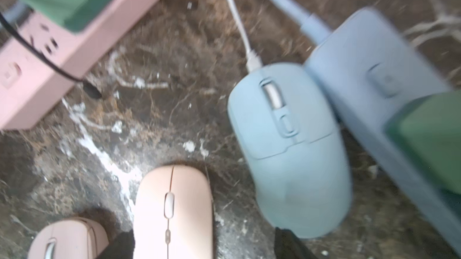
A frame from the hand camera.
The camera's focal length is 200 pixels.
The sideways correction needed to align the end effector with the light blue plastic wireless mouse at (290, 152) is 1.9 inches to the right.
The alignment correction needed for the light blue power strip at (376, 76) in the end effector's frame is 3.8 inches to the right and 2.5 inches up.
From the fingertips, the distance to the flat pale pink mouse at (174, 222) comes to 1.8 inches.
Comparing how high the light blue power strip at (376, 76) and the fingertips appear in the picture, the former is higher.
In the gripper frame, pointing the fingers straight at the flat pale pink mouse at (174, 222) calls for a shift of 0.8 inches to the left and 1.0 inches down.
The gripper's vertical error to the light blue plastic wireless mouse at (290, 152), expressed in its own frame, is 1.1 inches up.
